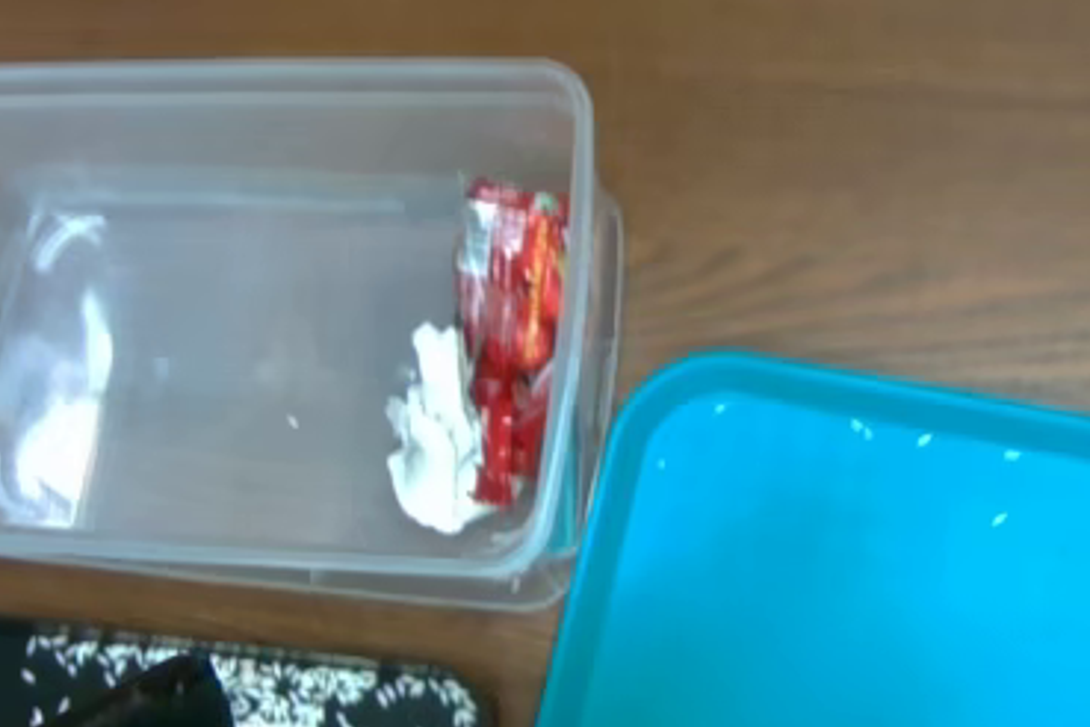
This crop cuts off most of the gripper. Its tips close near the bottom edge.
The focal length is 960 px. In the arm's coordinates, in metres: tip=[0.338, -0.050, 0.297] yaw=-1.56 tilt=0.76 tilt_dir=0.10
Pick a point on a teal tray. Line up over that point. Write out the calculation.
Teal tray: pixel (908, 574)
Going straight down, the gripper lands at: (750, 681)
Offset right in the picture ≈ 0.063 m
Offset up in the picture ≈ 0.041 m
Picture right, in the arm's axes = (cos(yaw), sin(yaw)) = (cos(-1.56), sin(-1.56)) = (0.011, -1.000)
Picture up, in the arm's axes = (-sin(yaw), cos(yaw)) = (1.000, 0.011)
Move = offset right × picture right + offset up × picture up = 0.063 × (0.011, -1.000) + 0.041 × (1.000, 0.011) = (0.042, -0.063) m
Target = tip + move = (0.338, -0.050) + (0.042, -0.063) = (0.380, -0.113) m
Distance to move = √(0.042² + (-0.063)²) = 0.076 m
Lined up before the move (within 0.02 m)? 0.076 ≥ 0.02, so no
